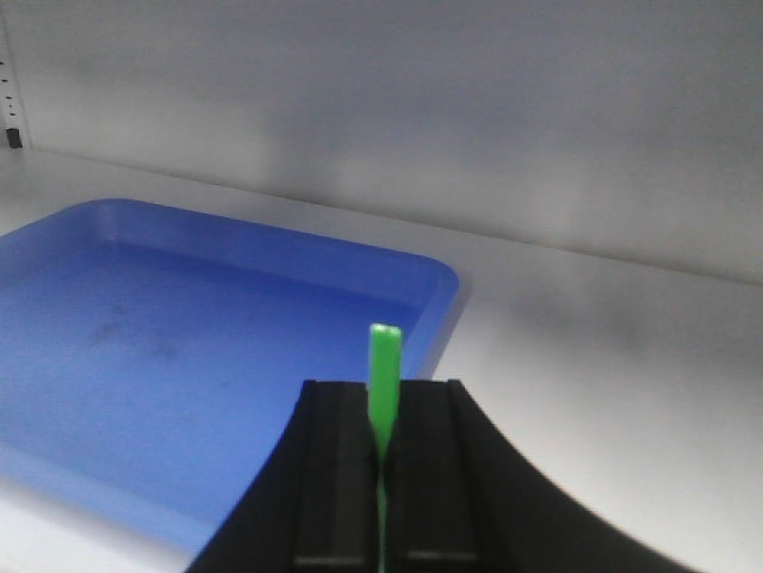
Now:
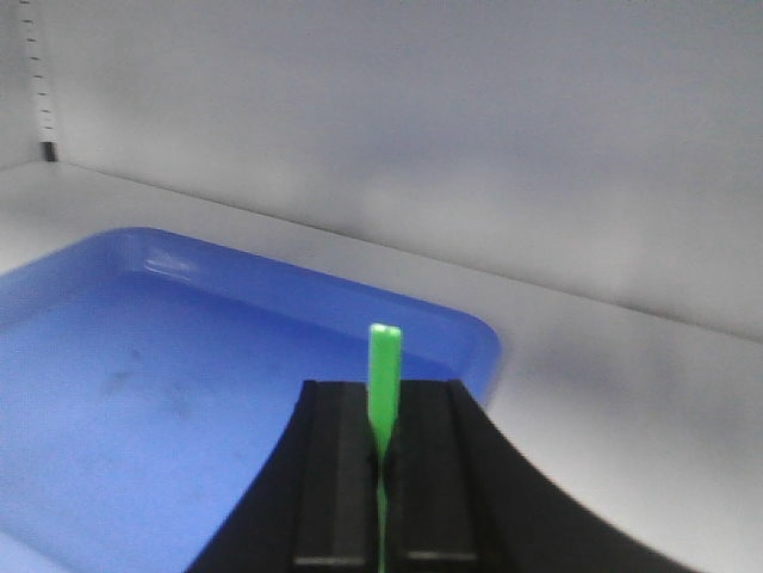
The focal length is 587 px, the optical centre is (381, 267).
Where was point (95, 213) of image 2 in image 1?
[67, 191]
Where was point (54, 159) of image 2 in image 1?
[18, 145]
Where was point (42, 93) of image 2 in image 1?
[4, 80]
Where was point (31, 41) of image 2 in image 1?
out of view
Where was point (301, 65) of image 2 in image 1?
[262, 39]
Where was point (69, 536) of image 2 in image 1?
[73, 455]
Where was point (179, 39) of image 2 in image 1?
[141, 20]
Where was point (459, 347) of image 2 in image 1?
[422, 288]
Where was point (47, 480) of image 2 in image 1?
[47, 413]
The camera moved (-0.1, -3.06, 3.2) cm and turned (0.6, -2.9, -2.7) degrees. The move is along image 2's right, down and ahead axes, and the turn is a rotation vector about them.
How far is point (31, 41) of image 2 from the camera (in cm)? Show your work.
Match in image 1: out of view, so can't triangulate
Estimated depth ≈ 65.8 cm
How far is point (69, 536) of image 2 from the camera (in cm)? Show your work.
Match in image 1: (73, 455)
Lens distortion: small
Corrected for the turn = (73, 455) rotated by (-0.6, 2.9, 2.7) degrees = (101, 443)
Parallax in y = 443 - 536 = -93 px
Pixels from centre = 443 - 267 = 176 px
Depth = (focal length · move down - pixels from centre · move ahead) / parallax = (587 · (-3.06) - 176 · 3.2) / (-93) = (-1796.22 - 563.2) / (-93) = -2359.42 / (-93) = 25.4 cm
